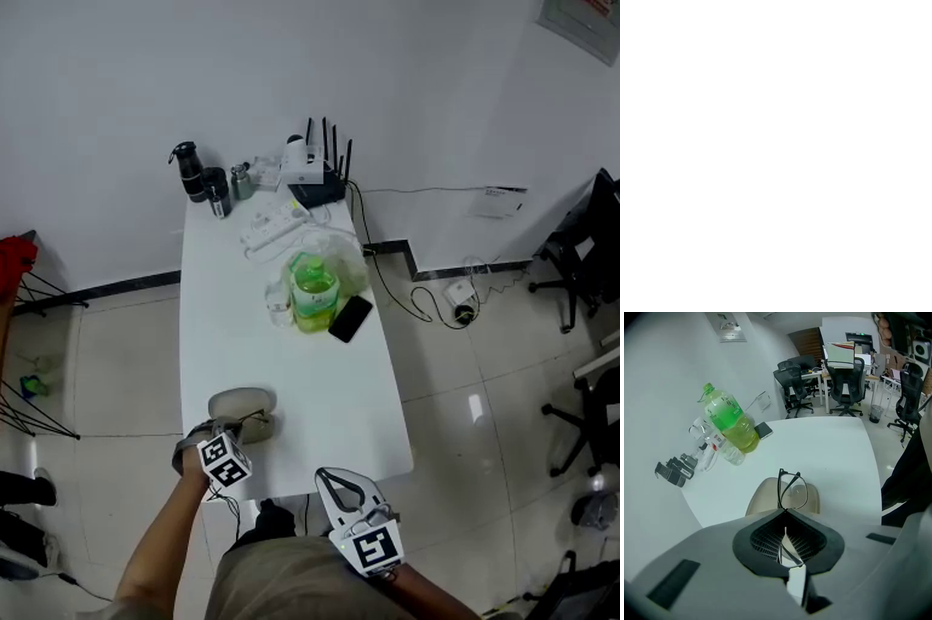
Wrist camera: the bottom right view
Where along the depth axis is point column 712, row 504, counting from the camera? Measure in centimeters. About 30.9cm from the camera.
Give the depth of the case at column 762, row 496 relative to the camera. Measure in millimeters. Roughly 201mm.
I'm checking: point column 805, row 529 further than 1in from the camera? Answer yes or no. yes
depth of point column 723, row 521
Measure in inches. Roughly 9.9in.
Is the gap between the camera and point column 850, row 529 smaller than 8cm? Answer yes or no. no
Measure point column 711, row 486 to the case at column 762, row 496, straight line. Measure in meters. Around 0.322m.
